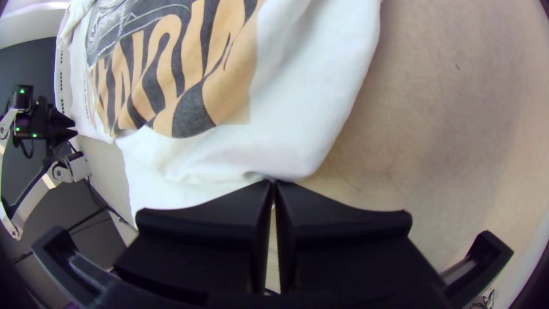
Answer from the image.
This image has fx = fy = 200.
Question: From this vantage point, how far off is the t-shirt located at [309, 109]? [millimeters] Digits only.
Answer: 91

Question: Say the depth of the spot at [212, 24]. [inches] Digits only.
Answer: 4.1

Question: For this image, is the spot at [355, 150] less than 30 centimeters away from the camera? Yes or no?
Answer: yes

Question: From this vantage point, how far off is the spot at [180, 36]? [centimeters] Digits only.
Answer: 11.4

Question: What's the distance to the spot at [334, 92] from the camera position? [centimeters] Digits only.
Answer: 8.6

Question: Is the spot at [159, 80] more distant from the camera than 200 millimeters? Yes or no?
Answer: no

